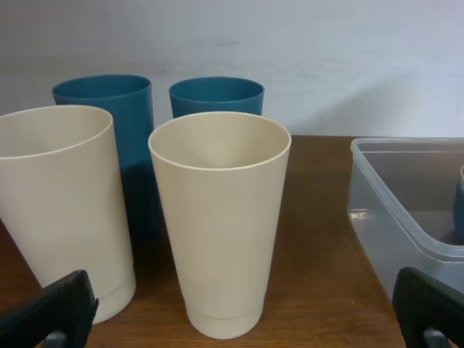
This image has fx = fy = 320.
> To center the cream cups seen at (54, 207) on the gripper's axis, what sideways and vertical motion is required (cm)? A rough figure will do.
left by 12, down by 3
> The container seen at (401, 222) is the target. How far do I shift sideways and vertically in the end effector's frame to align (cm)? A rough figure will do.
right by 12, down by 7
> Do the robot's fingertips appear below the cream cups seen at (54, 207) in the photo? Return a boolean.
True
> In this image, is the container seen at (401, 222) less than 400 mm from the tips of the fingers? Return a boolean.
True
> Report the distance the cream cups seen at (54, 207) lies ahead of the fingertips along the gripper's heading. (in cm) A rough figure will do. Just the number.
10
